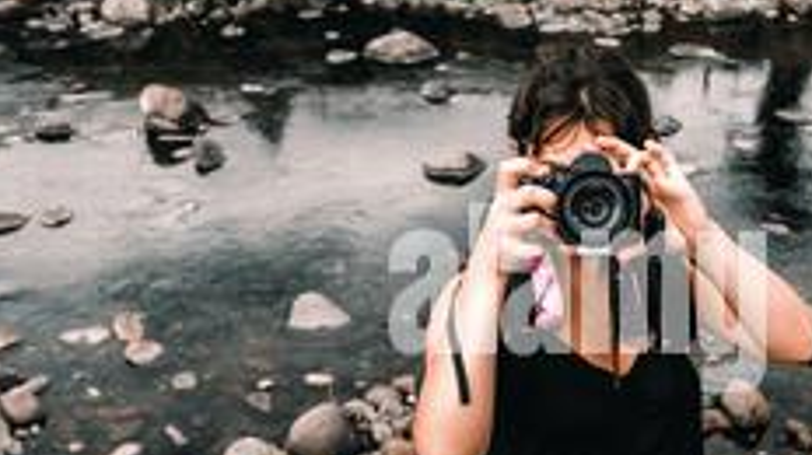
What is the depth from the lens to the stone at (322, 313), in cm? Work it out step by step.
Edges: (286, 319), (351, 319)
True size across the view: about 36.1 cm
Size in pixels = 351 - 286 = 65 px
Focal length: about 1200 px
Depth = focal length * true size / size in pixels = 1200 * 36.1 / 65 = 666.5 cm
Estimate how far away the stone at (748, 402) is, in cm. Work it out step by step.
Edges: (745, 380), (745, 431)
True size across the view: about 24.6 cm
Size in pixels = 431 - 380 = 51 px
Depth = focal length * true size / size in pixels = 1200 * 24.6 / 51 = 578.8 cm
